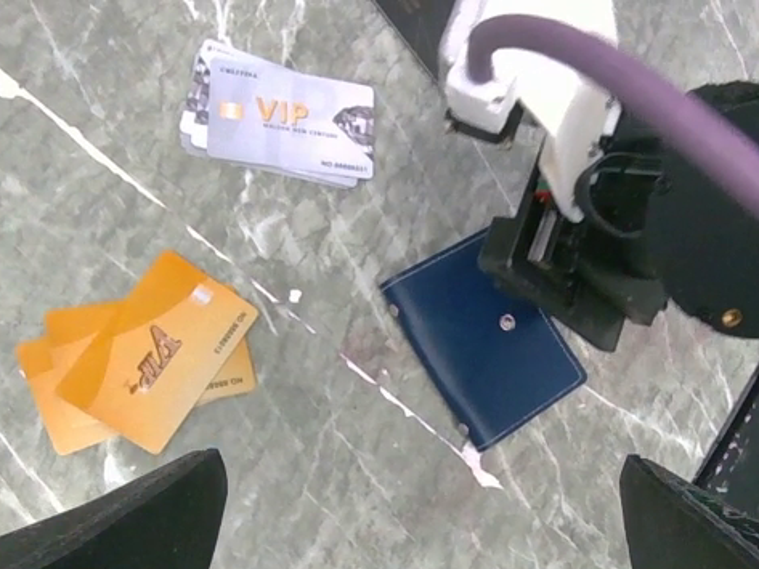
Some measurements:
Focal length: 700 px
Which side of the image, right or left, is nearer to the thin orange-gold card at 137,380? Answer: Left.
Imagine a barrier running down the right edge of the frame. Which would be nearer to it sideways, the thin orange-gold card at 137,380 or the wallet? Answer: The wallet.
